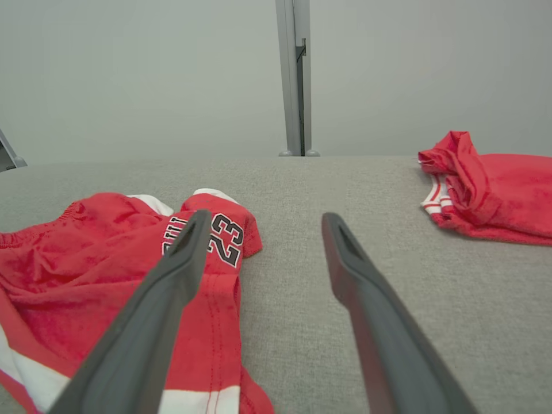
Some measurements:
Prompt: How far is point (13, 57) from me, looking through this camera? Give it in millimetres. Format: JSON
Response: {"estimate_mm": 745}

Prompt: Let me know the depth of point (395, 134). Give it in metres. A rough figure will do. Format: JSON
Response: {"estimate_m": 0.69}

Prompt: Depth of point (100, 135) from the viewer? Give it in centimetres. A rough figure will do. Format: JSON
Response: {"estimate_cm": 85}

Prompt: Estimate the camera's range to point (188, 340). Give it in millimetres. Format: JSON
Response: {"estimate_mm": 176}

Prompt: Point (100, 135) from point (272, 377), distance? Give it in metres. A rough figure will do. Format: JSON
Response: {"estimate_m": 0.92}

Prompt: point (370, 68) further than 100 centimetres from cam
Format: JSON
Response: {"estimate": false}

